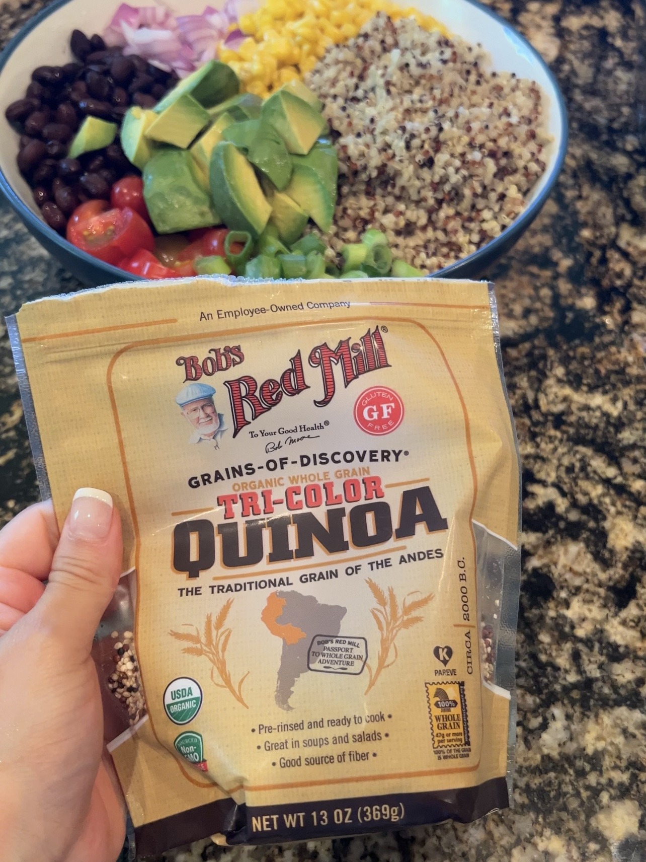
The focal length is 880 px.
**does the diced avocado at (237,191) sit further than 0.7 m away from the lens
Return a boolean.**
False

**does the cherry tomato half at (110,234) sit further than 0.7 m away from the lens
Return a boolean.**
False

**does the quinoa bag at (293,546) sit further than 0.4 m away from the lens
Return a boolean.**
False

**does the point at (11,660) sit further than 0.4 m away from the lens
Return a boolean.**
False

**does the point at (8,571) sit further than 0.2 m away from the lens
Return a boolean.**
True

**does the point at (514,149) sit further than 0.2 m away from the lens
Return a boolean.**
True

